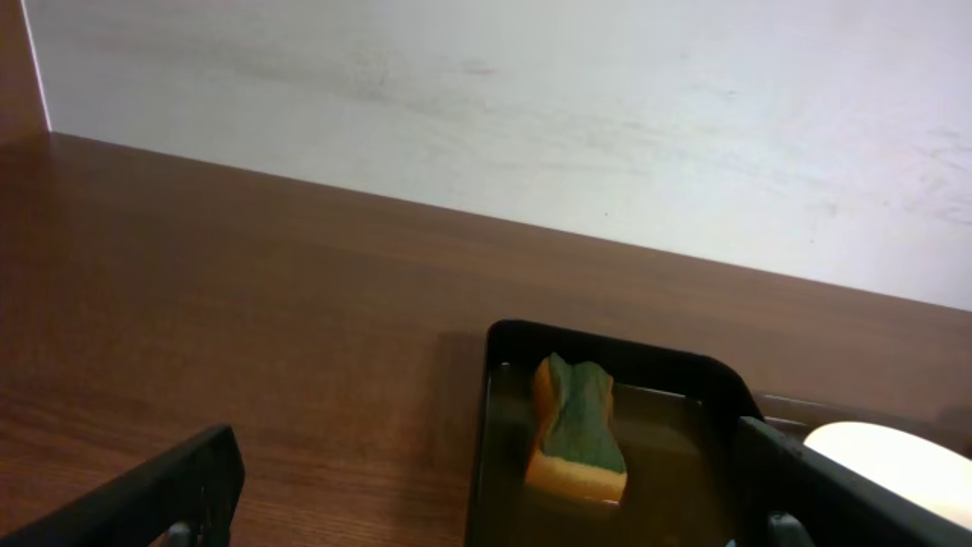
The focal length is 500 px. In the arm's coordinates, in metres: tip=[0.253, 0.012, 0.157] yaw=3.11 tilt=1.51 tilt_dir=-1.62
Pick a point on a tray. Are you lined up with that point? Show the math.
Tray: at (684, 400)
Where the gripper would land if lowered vertically: below the picture
Gap right in the picture ≈ 0.187 m
Gap up in the picture ≈ 0.217 m
Picture right, in the arm's axes = (cos(yaw), sin(yaw)) = (cos(3.11), sin(3.11)) = (-1.000, 0.032)
Picture up, in the arm's axes = (-sin(yaw), cos(yaw)) = (-0.032, -1.000)
Move = gap right · picture right + gap up · picture up = 0.187 · (-1.000, 0.032) + 0.217 · (-0.032, -1.000) = (-0.194, -0.211) m
Target = tip + move = (0.253, 0.012) + (-0.194, -0.211) = (0.059, -0.199) m
Distance to move = √((-0.194)² + (-0.211)²) = 0.287 m
Lined up (within 0.02 m)? 0.287 ≥ 0.02, so no
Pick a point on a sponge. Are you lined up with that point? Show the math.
Sponge: at (574, 470)
Where the gripper would land if lowered vertically: below the picture
Gap right in the picture ≈ 0.079 m
Gap up in the picture ≈ 0.122 m
Picture right, in the arm's axes = (cos(yaw), sin(yaw)) = (cos(3.11), sin(3.11)) = (-1.000, 0.032)
Picture up, in the arm's axes = (-sin(yaw), cos(yaw)) = (-0.032, -1.000)
Move = gap right · picture right + gap up · picture up = 0.079 · (-1.000, 0.032) + 0.122 · (-0.032, -1.000) = (-0.083, -0.119) m
Target = tip + move = (0.253, 0.012) + (-0.083, -0.119) = (0.170, -0.107) m
Distance to move = √((-0.083)² + (-0.119)²) = 0.145 m
Lined up (within 0.02 m)? 0.145 ≥ 0.02, so no
